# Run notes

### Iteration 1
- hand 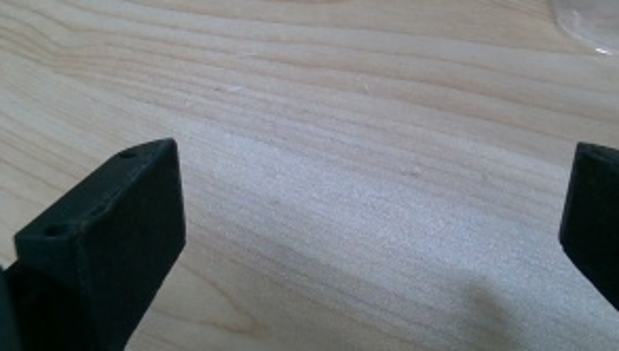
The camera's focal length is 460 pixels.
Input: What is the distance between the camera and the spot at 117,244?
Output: 0.074 meters

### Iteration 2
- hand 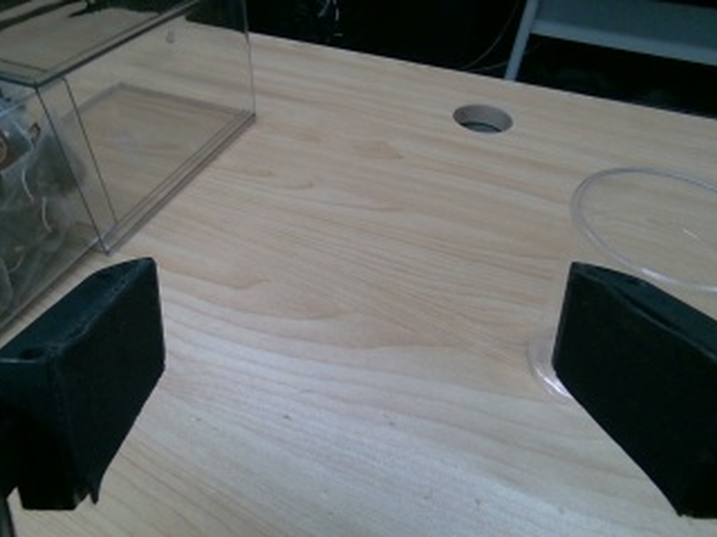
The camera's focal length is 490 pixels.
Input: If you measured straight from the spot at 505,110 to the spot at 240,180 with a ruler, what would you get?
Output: 0.247 meters

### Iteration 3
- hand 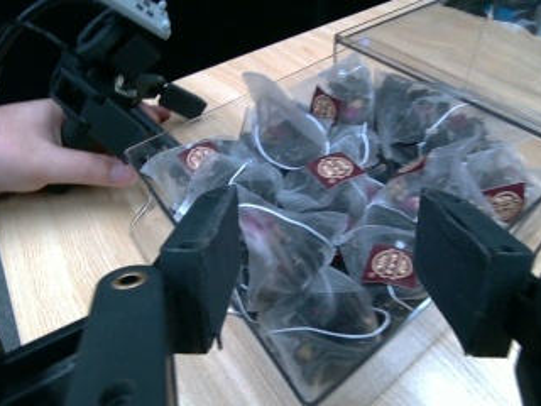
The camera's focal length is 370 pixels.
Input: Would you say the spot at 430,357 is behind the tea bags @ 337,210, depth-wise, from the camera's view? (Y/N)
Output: Y
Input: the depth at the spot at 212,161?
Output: 0.180 meters
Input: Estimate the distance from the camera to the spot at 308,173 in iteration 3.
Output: 0.165 meters
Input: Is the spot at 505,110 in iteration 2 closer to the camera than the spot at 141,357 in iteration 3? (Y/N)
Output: N

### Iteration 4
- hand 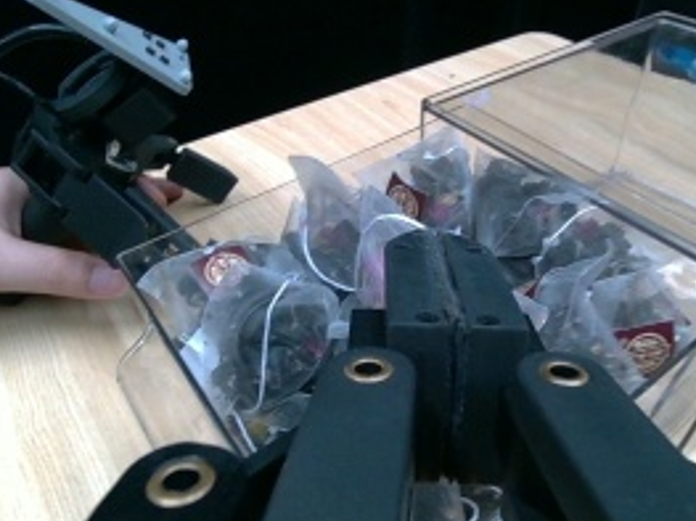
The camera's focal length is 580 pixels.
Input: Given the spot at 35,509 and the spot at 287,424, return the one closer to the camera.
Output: the spot at 287,424
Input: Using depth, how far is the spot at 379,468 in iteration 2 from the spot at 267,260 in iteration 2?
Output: 0.138 meters
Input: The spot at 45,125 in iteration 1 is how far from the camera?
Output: 0.148 meters

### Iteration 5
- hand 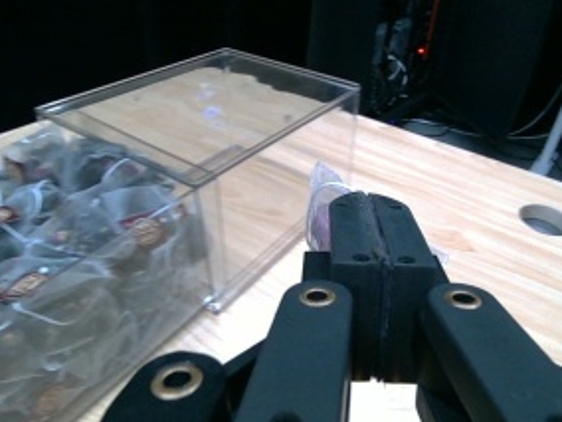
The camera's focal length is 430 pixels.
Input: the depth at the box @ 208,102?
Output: 0.442 meters
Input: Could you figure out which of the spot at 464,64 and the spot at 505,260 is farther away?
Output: the spot at 464,64
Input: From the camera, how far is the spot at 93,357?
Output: 0.241 meters
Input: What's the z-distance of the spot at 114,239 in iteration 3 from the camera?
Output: 0.276 meters

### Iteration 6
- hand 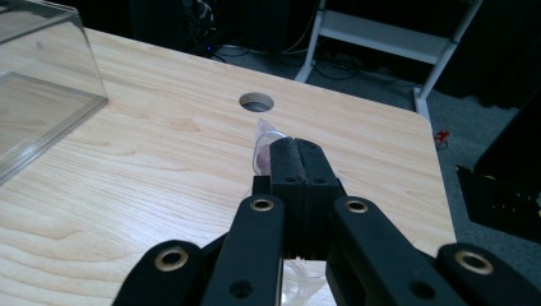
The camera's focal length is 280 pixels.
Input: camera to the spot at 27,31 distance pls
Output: 0.240 meters
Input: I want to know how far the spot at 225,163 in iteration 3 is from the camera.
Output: 0.175 meters
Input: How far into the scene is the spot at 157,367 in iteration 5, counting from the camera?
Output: 0.063 meters
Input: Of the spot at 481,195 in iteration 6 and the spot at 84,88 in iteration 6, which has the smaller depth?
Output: the spot at 84,88 in iteration 6
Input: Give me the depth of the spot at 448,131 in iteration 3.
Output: 0.176 meters
